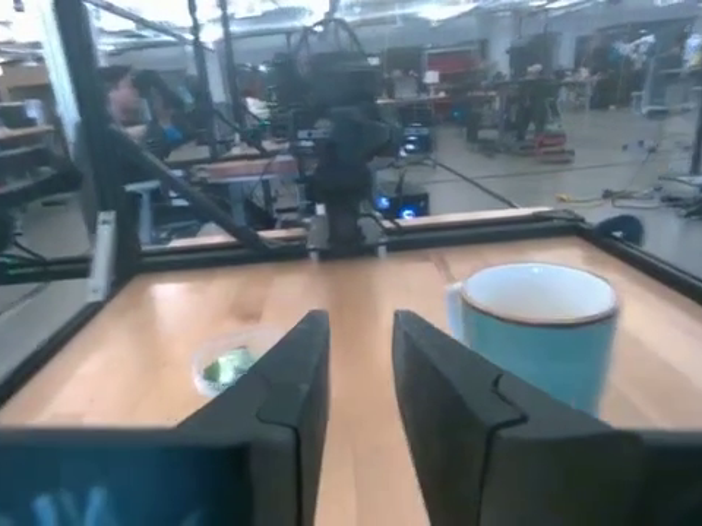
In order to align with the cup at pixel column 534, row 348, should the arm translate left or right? Right, no doubt.
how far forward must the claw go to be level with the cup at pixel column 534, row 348 Something like 13.8cm.
